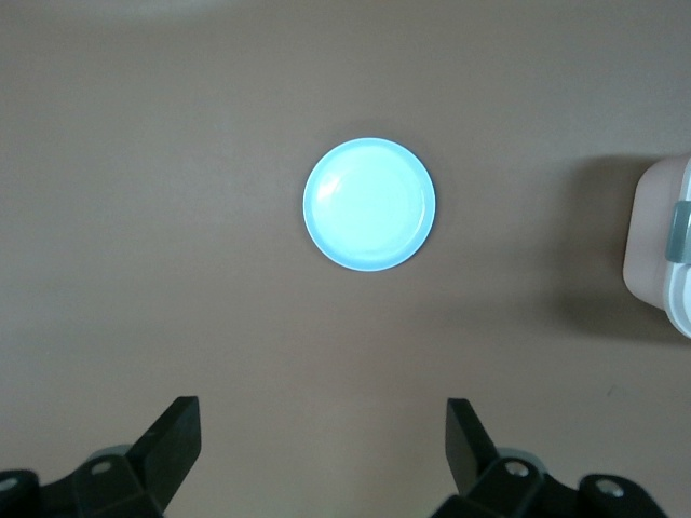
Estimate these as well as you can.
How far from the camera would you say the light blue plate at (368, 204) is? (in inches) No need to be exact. Approx. 23 in.
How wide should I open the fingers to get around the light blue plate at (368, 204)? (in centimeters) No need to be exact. Approx. 18 cm.
